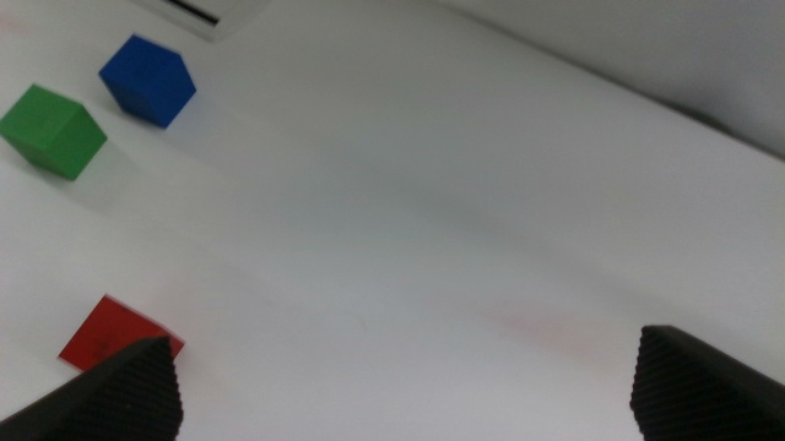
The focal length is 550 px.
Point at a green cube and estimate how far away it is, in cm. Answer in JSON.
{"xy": [50, 129], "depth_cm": 45.5}
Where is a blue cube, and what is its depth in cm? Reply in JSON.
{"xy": [145, 77], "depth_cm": 47.2}
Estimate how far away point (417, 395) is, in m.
0.418
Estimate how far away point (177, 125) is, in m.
0.516
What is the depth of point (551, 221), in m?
0.483
